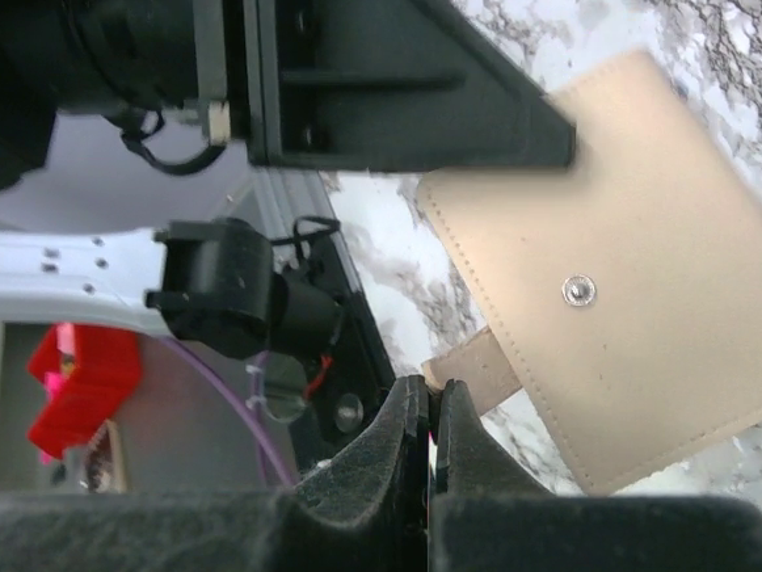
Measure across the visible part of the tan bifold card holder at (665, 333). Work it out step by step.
Actual size ≈ 8.7 cm
Opposite edges: (524, 172), (697, 449)
Size in pixels = √((697 - 524)² + (449 - 172)²) = 327 px
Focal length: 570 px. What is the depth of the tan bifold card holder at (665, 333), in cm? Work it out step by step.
Depth = focal length · actual size / size in pixels = 570 · 8.7 / 327 = 15.2 cm
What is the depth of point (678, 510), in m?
0.03
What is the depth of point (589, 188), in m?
0.16
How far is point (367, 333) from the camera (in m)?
0.47
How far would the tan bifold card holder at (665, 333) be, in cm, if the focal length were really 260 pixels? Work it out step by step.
Depth = focal length · actual size / size in pixels = 260 · 8.7 / 327 = 6.9 cm
